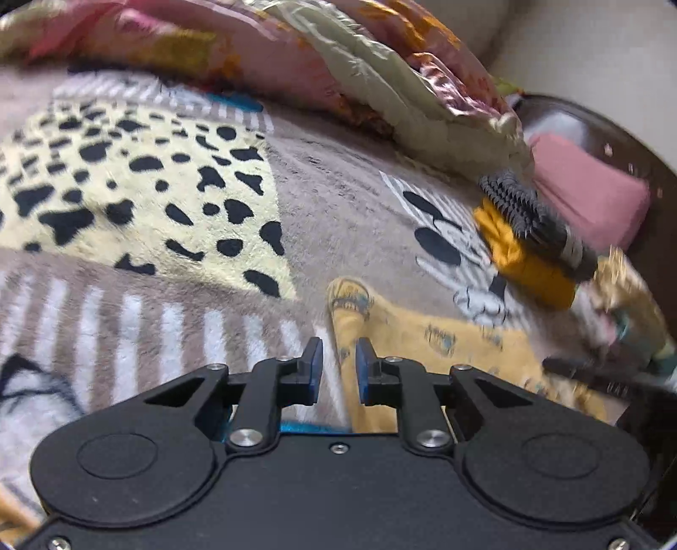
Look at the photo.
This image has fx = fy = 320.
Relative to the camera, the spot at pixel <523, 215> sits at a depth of 0.379 m.
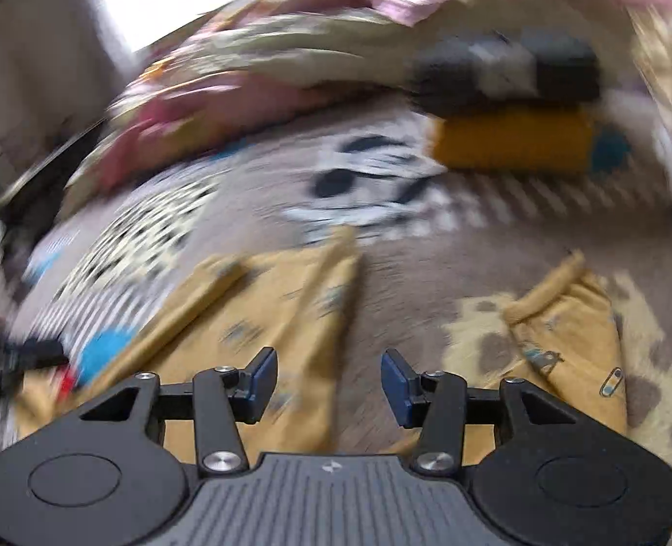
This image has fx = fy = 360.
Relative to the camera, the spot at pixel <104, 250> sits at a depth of 0.519 m.
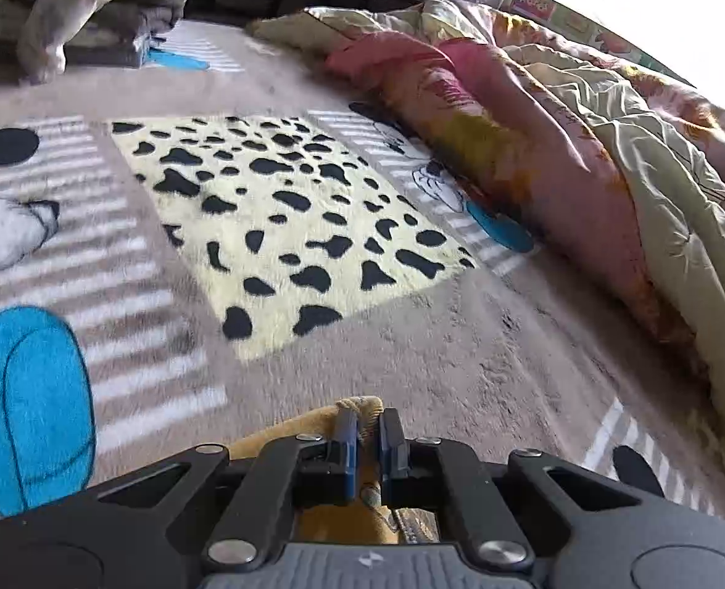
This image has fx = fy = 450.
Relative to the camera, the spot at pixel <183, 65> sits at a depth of 0.555 m.
